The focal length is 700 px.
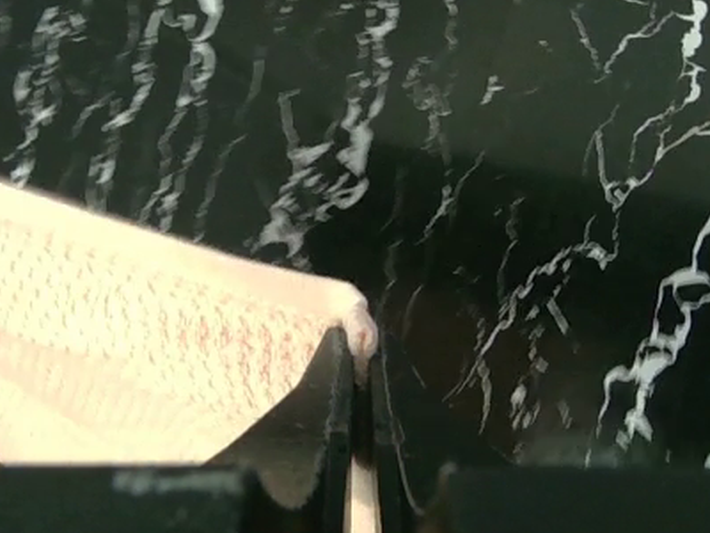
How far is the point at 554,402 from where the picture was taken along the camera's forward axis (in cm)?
34.0

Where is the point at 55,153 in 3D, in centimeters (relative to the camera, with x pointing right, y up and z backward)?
(-22.4, 8.5, -52.2)

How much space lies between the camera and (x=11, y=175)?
1.778ft

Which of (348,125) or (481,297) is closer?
(481,297)

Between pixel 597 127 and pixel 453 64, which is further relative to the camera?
pixel 453 64

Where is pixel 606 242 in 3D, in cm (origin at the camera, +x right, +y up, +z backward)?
(12.4, 1.2, -33.9)

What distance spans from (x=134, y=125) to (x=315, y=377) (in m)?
0.422

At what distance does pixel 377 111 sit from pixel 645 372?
0.204 m

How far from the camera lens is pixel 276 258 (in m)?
0.423

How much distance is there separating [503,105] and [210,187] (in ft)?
0.640

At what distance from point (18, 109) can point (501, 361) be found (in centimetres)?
42.7

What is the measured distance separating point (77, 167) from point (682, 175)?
0.405 m

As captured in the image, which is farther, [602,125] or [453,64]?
[453,64]

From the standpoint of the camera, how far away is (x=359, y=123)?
0.409m

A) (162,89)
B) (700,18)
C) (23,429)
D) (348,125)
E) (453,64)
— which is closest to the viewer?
(23,429)

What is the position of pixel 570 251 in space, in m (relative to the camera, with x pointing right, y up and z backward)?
(0.108, 0.008, -0.346)

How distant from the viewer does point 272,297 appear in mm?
146

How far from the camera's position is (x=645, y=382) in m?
0.323

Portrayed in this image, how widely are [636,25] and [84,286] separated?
0.985 ft

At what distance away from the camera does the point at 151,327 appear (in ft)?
0.544

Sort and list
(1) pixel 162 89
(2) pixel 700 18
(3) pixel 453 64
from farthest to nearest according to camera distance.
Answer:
1. (1) pixel 162 89
2. (3) pixel 453 64
3. (2) pixel 700 18

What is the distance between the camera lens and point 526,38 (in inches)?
14.60

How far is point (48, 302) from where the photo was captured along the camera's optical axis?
0.584 feet
